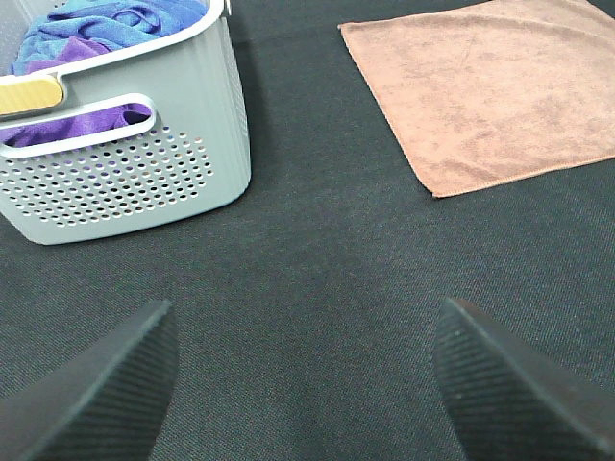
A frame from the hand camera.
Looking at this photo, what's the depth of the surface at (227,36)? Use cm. 42.0cm.
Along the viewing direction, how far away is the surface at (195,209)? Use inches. 18.4in.
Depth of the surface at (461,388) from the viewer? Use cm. 10.5cm.
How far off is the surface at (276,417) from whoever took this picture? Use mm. 348mm.
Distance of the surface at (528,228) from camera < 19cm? No.
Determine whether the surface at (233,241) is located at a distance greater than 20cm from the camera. Yes.
